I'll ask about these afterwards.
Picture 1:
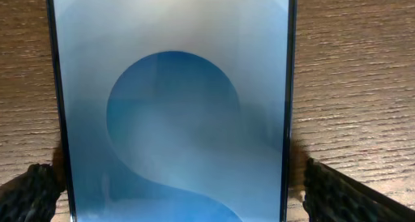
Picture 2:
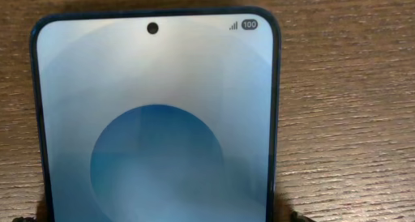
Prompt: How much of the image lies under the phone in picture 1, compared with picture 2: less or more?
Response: More.

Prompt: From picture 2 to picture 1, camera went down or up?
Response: Down.

